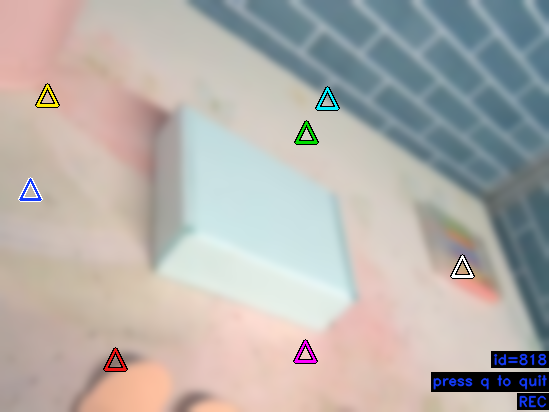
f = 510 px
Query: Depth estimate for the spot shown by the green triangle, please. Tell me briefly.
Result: Approximately 0.572 metres.
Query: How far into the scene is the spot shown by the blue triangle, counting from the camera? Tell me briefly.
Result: The depth is 0.304 metres.
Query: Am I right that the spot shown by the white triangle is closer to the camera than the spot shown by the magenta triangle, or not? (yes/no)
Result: no
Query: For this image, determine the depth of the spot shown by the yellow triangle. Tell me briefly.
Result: About 0.352 metres.
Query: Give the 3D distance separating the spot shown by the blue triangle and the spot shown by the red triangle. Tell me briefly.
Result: Around 0.103 metres.
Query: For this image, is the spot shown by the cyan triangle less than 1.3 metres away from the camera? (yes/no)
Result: yes
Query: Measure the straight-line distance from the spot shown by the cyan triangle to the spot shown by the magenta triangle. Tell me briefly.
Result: It comes to 0.360 metres.
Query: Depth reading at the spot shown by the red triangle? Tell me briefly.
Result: The spot shown by the red triangle sits about 0.277 metres away.
